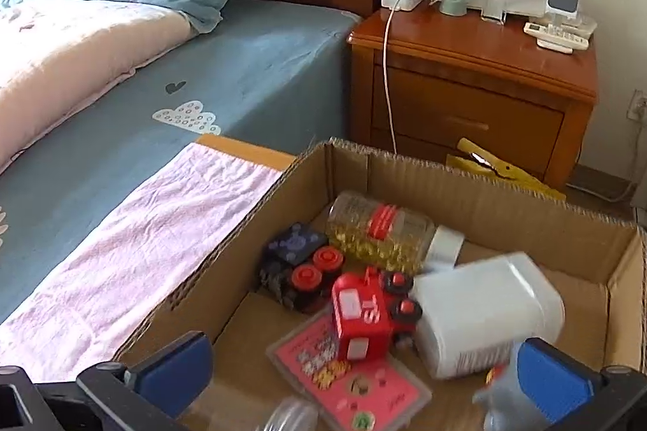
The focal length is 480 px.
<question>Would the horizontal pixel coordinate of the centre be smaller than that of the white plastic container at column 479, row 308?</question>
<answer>Yes</answer>
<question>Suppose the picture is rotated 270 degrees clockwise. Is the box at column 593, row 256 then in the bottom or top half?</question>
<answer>Top</answer>
